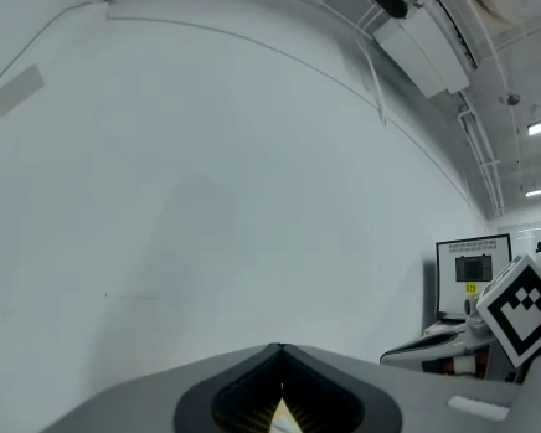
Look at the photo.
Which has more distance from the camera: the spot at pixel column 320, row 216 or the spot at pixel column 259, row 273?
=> The spot at pixel column 320, row 216.
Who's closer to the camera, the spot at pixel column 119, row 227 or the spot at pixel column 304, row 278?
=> The spot at pixel column 119, row 227.
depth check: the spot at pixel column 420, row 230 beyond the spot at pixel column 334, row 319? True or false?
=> True.
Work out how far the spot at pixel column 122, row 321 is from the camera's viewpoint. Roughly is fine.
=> About 33 cm.
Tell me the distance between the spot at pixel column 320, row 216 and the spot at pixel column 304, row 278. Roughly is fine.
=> About 22 cm.
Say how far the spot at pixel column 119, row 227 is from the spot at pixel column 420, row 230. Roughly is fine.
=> About 140 cm.
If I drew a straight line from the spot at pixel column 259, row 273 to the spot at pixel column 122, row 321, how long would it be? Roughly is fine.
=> About 38 cm.
